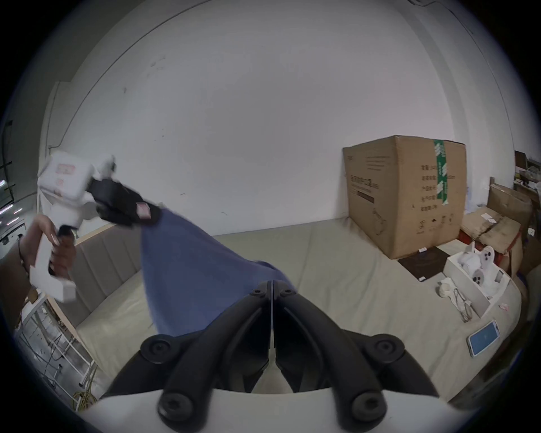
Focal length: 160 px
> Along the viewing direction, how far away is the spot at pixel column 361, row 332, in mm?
302 millimeters
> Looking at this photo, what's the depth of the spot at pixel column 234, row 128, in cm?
101.1 centimeters
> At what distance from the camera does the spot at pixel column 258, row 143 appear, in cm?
103.1 centimeters
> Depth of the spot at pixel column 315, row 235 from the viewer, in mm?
929 millimeters
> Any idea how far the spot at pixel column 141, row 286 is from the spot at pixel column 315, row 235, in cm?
106.4 centimeters
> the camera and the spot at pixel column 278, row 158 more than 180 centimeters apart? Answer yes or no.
no
